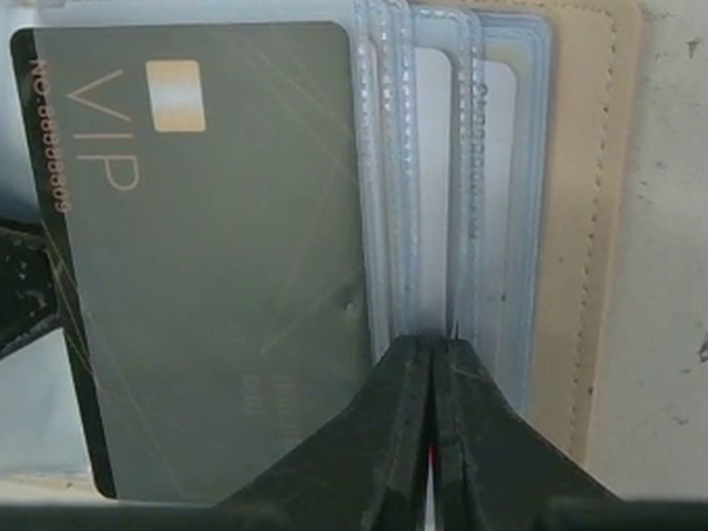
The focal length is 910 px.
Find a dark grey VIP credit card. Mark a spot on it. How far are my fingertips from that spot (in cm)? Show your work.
Where the fingertips would meet: pixel (426, 355), depth ≈ 14.9 cm
Dark grey VIP credit card: pixel (190, 115), depth ≈ 14.2 cm
Ahead = object depth − fingertip depth = 14.2 − 14.9 = -0.7 cm
Right of the fingertips ≈ -3.7 cm
Down from the fingertips ≈ -3.9 cm
Straight-line distance = √(ahead² + right² + down²) = √((-0.7)² + (-3.7)² + (-3.9)²) = 5.4 cm
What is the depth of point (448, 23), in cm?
13.9
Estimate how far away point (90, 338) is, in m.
0.16
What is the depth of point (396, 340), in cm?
14.0
